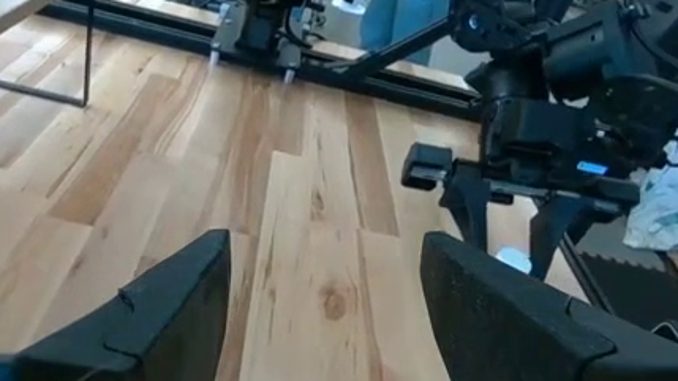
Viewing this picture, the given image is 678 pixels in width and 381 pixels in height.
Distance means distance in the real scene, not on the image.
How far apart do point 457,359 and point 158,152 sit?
0.453 m

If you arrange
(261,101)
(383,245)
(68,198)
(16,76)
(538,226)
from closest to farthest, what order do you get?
1. (68,198)
2. (538,226)
3. (383,245)
4. (16,76)
5. (261,101)

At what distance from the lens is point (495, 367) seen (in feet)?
0.267

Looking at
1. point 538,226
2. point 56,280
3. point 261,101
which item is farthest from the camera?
point 261,101

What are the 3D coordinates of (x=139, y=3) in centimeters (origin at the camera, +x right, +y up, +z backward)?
(-31.1, 29.1, -75.9)

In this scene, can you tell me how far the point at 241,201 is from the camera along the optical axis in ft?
1.556

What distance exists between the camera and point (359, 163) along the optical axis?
58.9 cm

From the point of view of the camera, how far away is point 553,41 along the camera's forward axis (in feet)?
1.534

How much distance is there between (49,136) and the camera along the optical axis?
0.463 metres

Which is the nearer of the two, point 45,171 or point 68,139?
point 45,171

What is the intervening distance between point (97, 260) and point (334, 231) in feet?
0.685

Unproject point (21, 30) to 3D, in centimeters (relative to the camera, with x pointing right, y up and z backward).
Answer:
(-40.8, 20.5, -60.9)

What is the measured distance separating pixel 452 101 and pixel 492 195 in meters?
0.352

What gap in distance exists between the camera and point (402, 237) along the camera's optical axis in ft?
1.653

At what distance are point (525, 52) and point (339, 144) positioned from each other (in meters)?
0.226

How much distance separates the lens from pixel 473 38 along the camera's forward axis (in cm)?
50.9

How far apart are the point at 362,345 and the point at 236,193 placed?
0.186m

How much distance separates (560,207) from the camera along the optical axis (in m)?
0.428

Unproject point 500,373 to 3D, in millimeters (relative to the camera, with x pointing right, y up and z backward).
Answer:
(24, -28, -81)

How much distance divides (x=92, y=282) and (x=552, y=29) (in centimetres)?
44.2

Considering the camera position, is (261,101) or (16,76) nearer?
(16,76)

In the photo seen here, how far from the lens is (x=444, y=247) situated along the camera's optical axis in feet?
0.327

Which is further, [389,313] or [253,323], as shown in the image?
[389,313]
